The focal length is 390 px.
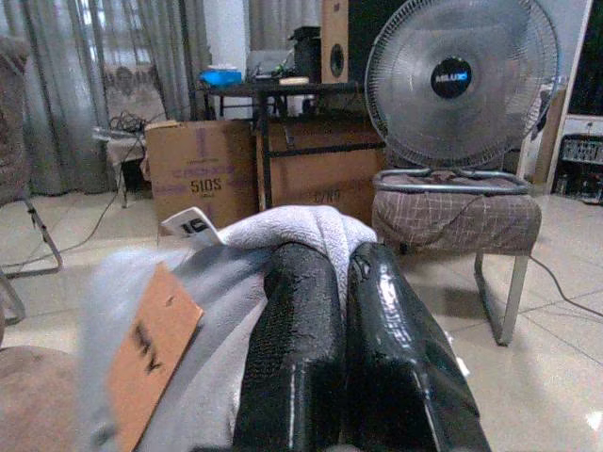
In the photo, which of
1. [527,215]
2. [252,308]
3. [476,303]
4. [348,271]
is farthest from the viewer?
[476,303]

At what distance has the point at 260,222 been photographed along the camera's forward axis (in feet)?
0.335

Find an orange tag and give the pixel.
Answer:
(152, 353)

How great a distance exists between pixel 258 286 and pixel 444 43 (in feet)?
3.281

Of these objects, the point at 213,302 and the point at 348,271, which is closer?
the point at 348,271

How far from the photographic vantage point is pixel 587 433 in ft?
2.565

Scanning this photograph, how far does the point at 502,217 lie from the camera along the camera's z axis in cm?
89.0

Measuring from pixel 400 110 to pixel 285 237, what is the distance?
0.990 metres

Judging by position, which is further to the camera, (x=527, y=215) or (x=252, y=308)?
(x=527, y=215)

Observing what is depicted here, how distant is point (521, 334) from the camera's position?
3.486ft

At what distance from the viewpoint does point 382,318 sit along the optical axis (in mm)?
65

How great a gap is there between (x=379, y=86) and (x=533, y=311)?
2.664 feet

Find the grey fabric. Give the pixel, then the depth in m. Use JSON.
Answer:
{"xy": [301, 227], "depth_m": 0.088}

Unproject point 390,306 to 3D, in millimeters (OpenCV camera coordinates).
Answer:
(15, 14, 67)

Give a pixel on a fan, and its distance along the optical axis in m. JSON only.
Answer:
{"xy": [462, 79], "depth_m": 0.911}

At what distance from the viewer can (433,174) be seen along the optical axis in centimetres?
117.4

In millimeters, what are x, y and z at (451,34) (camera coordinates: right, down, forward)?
(353, -460, 923)

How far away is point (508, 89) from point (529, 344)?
66.2cm

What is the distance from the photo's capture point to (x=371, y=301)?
69mm

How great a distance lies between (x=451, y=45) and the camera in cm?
92.0
